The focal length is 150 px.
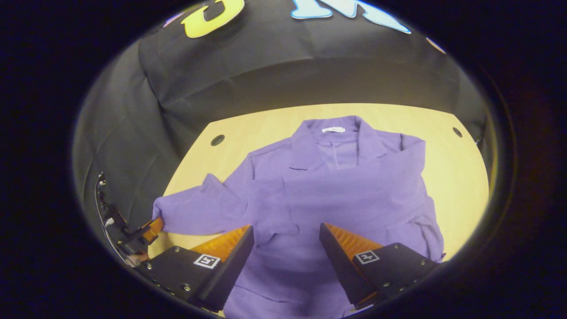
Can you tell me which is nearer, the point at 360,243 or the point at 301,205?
the point at 360,243

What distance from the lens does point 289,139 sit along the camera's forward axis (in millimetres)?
330

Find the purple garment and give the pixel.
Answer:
(336,195)

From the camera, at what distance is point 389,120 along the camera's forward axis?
1.005ft

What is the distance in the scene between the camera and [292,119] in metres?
0.413

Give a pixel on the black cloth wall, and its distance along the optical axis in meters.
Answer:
(288, 75), 0.359 meters

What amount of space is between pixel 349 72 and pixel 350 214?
419 millimetres

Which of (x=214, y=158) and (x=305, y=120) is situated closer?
(x=305, y=120)

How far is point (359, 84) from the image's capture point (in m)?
0.329

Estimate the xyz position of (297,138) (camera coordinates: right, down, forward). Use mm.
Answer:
(30, -63, 308)

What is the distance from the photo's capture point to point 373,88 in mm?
323

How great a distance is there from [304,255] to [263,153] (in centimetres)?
25.5

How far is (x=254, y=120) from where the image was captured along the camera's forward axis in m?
0.473

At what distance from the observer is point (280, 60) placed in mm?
316

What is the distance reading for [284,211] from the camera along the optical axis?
212 mm

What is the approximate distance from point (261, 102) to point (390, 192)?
49.2 cm

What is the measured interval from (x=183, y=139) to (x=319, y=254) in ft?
2.811

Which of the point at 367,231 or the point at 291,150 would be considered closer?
the point at 367,231

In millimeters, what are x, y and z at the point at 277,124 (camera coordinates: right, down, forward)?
(-19, -133, 415)

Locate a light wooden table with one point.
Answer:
(456, 177)
